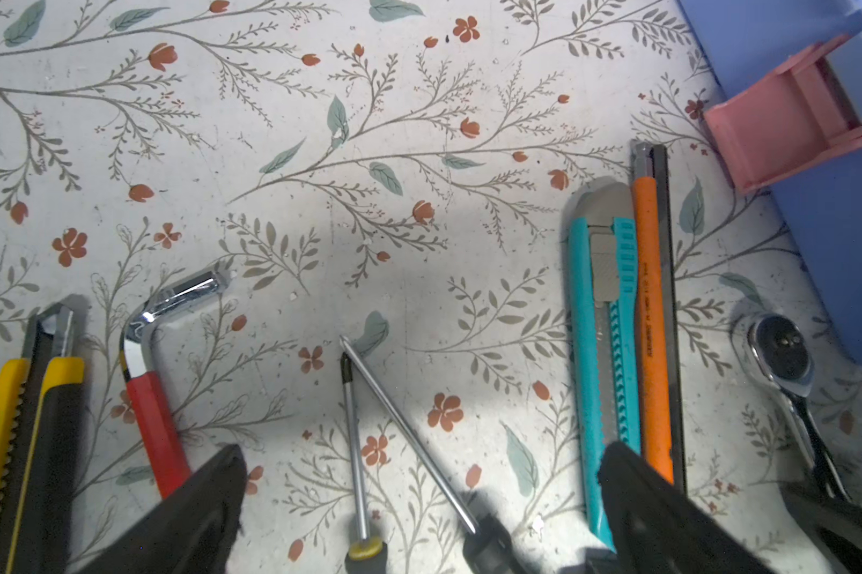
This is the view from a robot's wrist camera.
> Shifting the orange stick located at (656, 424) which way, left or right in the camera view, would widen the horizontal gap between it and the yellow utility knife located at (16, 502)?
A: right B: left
A: right
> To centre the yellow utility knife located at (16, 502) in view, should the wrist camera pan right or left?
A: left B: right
A: left
